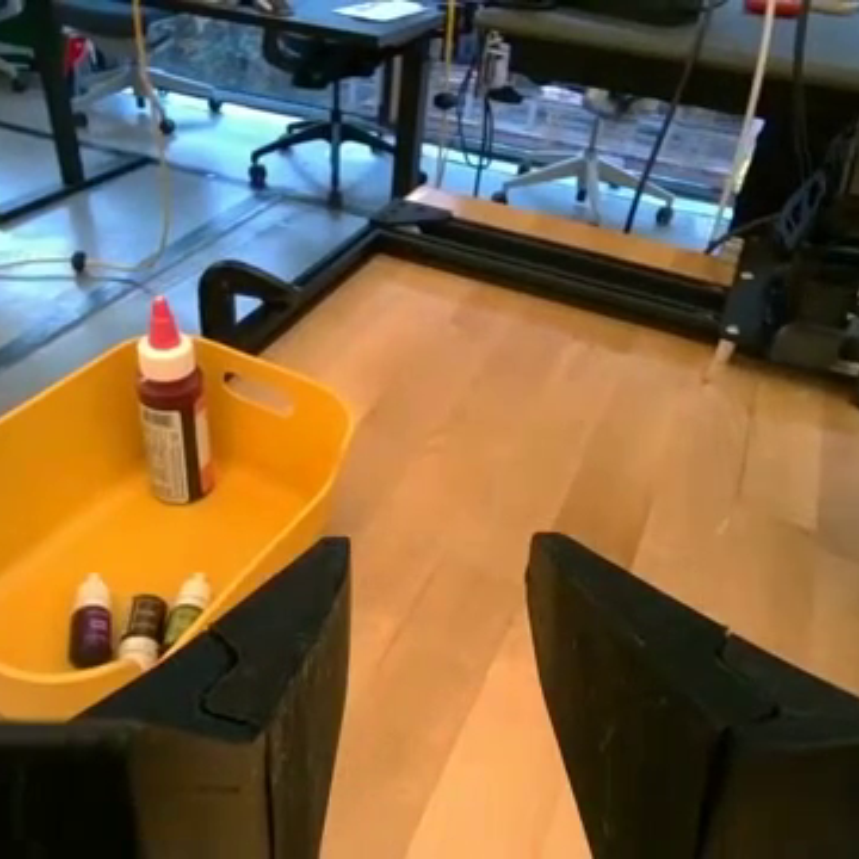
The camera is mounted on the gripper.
remaining TCP advance to the red bottle located at x=172, y=430 in cm?
Answer: 28.6
Find the left/right offset of the red bottle located at x=172, y=430 relative to the tips of the gripper. Give it in cm.
Answer: 11.8 left
